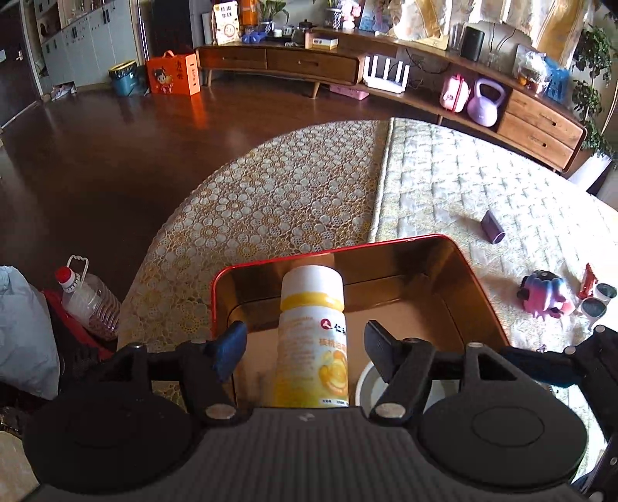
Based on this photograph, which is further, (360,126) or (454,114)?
(454,114)

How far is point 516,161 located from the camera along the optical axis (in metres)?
0.420

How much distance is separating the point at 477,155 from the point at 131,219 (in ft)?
3.810

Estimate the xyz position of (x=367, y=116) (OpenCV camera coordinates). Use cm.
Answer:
(36.3, -82.6, 152.7)

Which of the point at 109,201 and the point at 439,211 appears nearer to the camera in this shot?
the point at 439,211

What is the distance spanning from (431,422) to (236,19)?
2257 millimetres

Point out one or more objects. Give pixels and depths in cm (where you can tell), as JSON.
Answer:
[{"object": "lace cloth", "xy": [270, 201]}, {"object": "purple cylinder", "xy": [493, 227], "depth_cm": 28.5}, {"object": "plastic bottle", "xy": [87, 297], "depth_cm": 57.1}, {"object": "red-rimmed tin tray", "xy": [479, 294], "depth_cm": 18.0}, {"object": "quilted cloth", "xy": [464, 185], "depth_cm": 35.4}]

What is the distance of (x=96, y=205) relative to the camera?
1.062m

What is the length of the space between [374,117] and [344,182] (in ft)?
4.670

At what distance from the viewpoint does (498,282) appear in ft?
0.844

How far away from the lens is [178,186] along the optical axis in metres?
1.123

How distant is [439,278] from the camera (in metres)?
0.227

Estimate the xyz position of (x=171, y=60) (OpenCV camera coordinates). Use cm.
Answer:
(-94.9, -139.6, 153.0)

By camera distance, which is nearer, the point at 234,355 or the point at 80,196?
the point at 234,355

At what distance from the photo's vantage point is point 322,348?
164 millimetres

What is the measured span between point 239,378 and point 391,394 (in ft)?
0.526

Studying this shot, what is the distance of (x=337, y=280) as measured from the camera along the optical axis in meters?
0.204

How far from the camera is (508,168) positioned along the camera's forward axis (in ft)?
1.308
